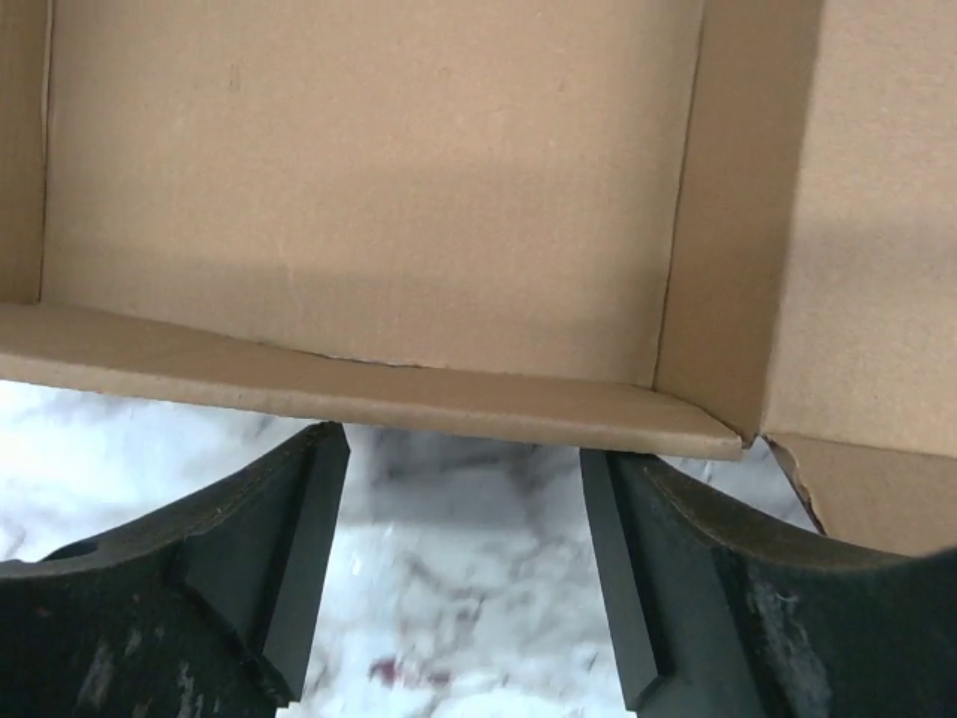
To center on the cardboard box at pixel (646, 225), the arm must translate right.
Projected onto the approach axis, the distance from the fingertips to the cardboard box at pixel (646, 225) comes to 0.057m.
